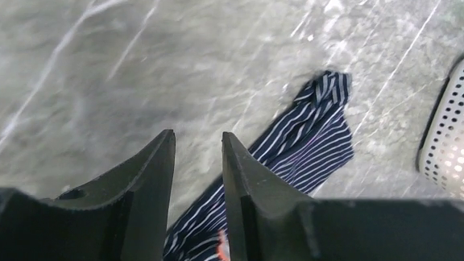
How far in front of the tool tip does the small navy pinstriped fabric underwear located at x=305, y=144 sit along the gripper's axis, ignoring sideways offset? 6.2 centimeters forward.
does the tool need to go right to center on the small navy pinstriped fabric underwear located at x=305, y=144 yep
